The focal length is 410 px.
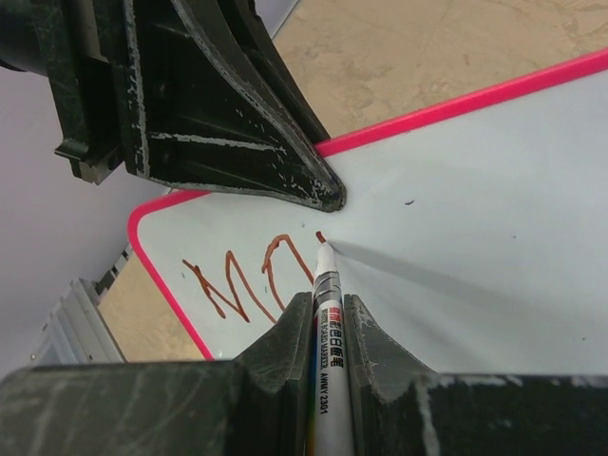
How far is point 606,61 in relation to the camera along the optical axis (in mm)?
119

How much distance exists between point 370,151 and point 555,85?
68 mm

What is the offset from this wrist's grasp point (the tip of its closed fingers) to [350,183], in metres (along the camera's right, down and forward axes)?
(0.010, -0.047, 0.027)

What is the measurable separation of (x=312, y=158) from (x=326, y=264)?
1.70 inches

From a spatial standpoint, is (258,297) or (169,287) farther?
(169,287)

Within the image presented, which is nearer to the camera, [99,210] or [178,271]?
[178,271]

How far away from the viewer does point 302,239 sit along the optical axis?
0.198 m

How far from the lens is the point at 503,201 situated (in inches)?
5.98

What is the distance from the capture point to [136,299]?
573 mm

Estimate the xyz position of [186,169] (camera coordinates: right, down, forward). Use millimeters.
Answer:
(-49, -24, 177)

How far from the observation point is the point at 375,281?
0.193 metres

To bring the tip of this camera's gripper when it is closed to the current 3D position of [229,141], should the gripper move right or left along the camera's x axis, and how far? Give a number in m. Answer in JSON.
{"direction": "left", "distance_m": 0.038}

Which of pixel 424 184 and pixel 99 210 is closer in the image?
pixel 424 184

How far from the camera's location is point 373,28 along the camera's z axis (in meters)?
0.484

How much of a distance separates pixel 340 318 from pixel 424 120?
82mm

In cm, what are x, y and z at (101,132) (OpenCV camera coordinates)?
(-7.3, -3.5, 15.5)

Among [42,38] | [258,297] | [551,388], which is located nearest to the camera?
[551,388]

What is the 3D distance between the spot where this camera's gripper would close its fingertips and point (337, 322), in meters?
0.038

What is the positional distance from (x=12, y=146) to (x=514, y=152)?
57.5 centimetres

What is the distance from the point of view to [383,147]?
161 mm

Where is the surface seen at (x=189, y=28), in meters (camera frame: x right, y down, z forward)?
(-0.035, -0.061, 0.128)

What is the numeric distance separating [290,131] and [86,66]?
0.069 metres

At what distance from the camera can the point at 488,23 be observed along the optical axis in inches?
15.74

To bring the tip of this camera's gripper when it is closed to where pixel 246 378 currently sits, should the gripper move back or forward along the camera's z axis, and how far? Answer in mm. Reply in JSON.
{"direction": "back", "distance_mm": 113}

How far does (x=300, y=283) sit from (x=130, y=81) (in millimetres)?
118

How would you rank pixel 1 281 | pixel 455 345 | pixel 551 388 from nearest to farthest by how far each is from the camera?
pixel 551 388, pixel 455 345, pixel 1 281

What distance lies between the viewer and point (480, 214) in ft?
0.518
